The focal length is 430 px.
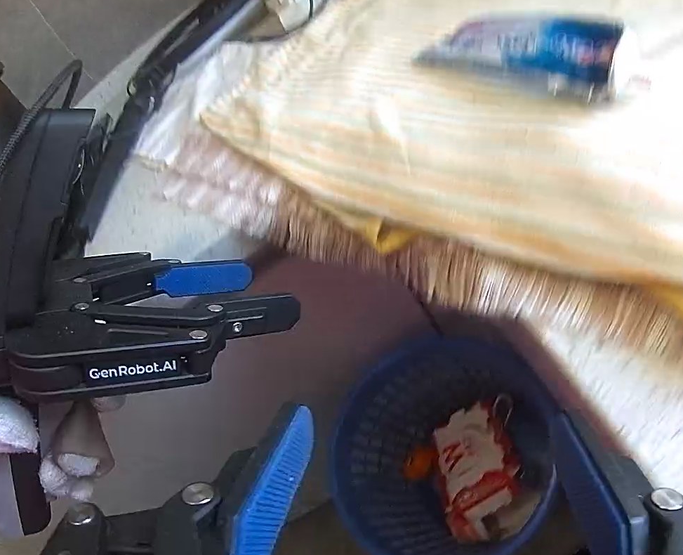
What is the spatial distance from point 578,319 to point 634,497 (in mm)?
106

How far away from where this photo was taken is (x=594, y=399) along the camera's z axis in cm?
14.0

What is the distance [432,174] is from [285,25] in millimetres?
331

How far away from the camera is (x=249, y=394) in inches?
18.46

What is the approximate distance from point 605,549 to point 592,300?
0.120 m

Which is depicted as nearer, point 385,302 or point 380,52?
point 380,52

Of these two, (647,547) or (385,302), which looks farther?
(385,302)

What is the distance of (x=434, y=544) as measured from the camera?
436mm

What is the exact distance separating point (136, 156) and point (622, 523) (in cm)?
50.7

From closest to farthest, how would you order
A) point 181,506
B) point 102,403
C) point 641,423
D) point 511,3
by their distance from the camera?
point 181,506 → point 641,423 → point 102,403 → point 511,3

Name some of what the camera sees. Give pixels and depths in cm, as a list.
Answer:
- orange (417, 466): 55.5 cm

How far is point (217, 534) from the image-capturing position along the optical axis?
0.071 metres

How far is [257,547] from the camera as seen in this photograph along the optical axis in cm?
7.5

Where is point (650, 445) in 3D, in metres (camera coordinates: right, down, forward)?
(0.112, 0.063, 0.120)

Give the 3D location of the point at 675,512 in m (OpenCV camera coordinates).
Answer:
(0.060, 0.045, 0.054)

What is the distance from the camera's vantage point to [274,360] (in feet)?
1.469

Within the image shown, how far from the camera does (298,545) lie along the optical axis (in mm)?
938

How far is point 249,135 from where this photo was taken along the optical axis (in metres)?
0.313
